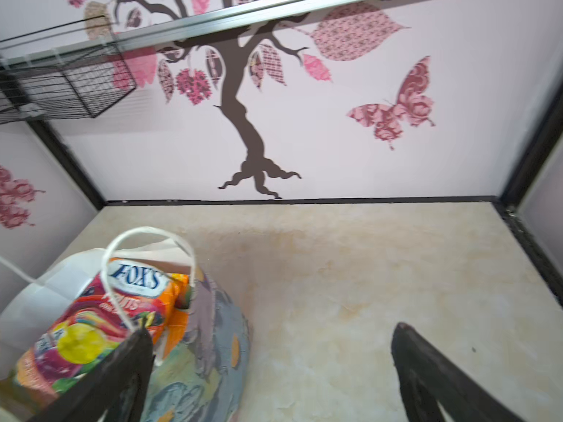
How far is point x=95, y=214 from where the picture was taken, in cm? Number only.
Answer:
83.2
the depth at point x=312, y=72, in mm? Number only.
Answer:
506
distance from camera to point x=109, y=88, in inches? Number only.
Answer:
22.5
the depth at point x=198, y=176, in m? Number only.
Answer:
0.719
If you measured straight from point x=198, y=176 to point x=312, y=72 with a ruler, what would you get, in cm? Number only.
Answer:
42.1
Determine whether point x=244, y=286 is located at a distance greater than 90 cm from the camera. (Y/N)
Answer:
N.
